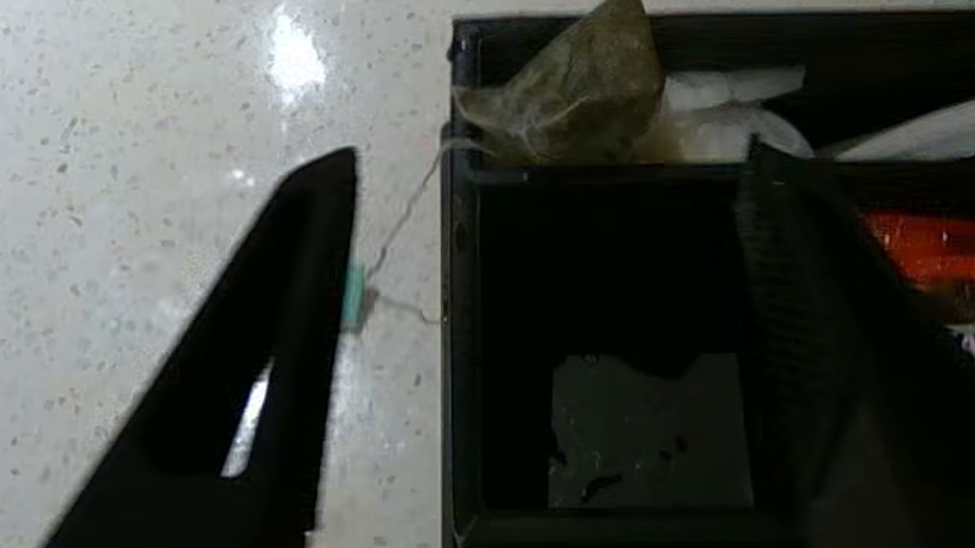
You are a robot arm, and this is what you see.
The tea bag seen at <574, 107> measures 4.2 cm across.
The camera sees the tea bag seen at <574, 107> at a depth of 21.0 cm.
